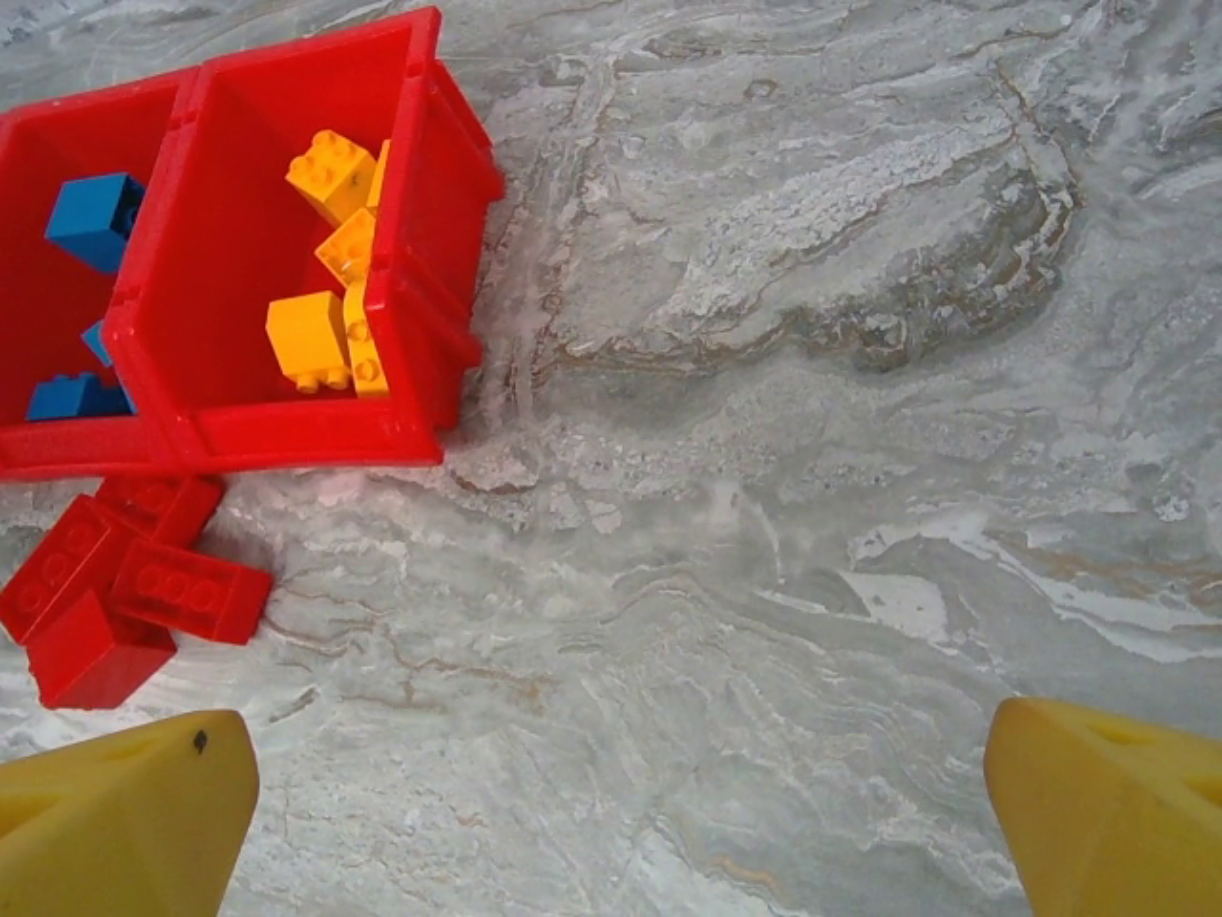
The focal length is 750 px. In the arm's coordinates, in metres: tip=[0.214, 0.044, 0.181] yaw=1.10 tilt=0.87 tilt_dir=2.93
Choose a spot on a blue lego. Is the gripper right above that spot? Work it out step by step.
Blue lego: pixel (96, 211)
Going straight down, the gripper lands at: (773, 751)
Offset right in the picture ≈ -0.279 m
Offset up in the picture ≈ 0.236 m
Picture right, in the arm's axes = (cos(yaw), sin(yaw)) = (cos(1.10), sin(1.10)) = (0.454, 0.891)
Picture up, in the arm's axes = (-sin(yaw), cos(yaw)) = (-0.891, 0.454)
Move = offset right × picture right + offset up × picture up = -0.279 × (0.454, 0.891) + 0.236 × (-0.891, 0.454) = (-0.337, -0.141) m
Goal = tip + move = (0.214, 0.044) + (-0.337, -0.141) = (-0.123, -0.097) m
Length of the move = √((-0.337)² + (-0.141)²) = 0.365 m
Lined up (within 0.02 m)? 0.365 ≥ 0.02, so no
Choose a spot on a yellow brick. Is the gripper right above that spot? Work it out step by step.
Yellow brick: pixel (333, 176)
Going straight down, the gripper lands at: (773, 751)
Offset right in the picture ≈ -0.170 m
Offset up in the picture ≈ 0.247 m
Picture right, in the arm's axes = (cos(yaw), sin(yaw)) = (cos(1.10), sin(1.10)) = (0.454, 0.891)
Picture up, in the arm's axes = (-sin(yaw), cos(yaw)) = (-0.891, 0.454)
Move = offset right × picture right + offset up × picture up = -0.170 × (0.454, 0.891) + 0.247 × (-0.891, 0.454) = (-0.297, -0.039) m
Goal = tip + move = (0.214, 0.044) + (-0.297, -0.039) = (-0.083, 0.005) m
Length of the move = √((-0.297)² + (-0.039)²) = 0.300 m
Lined up (within 0.02 m)? 0.300 ≥ 0.02, so no
